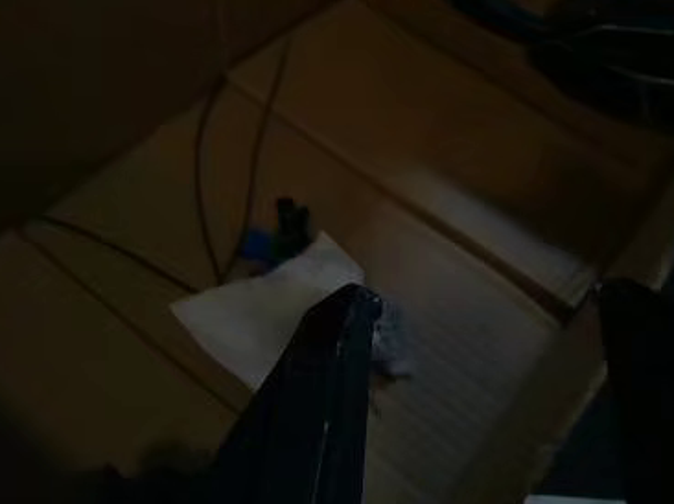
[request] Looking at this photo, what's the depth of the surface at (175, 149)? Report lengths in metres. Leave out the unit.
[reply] 0.447
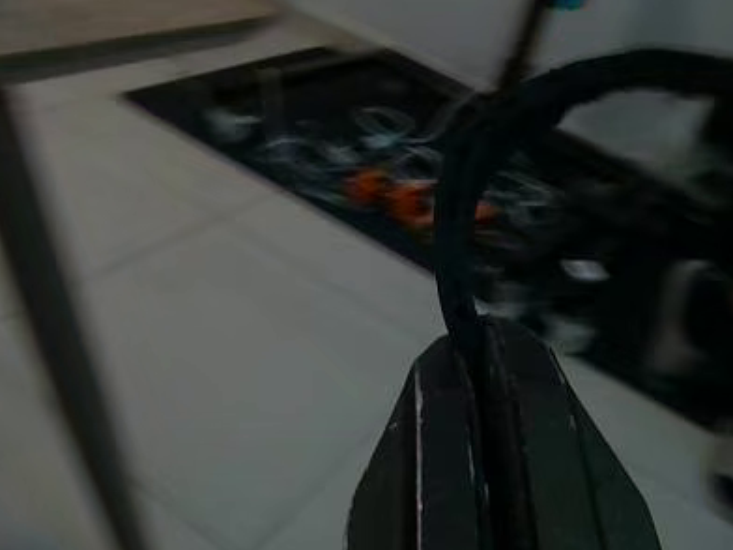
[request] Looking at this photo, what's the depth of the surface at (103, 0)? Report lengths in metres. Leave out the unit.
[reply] 0.421
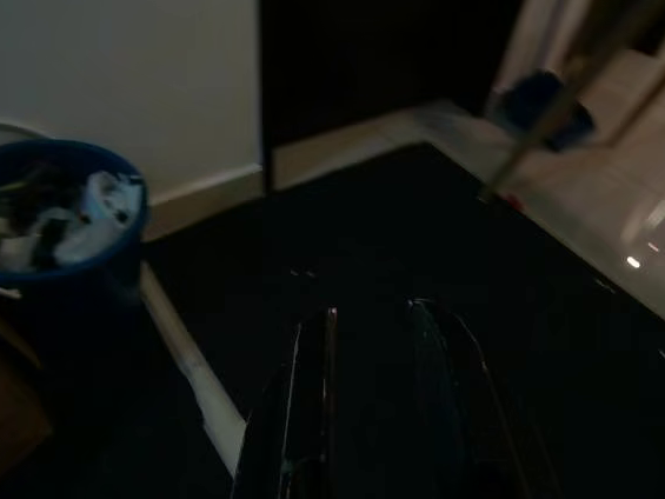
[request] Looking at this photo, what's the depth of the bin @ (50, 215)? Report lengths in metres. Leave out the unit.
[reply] 0.741
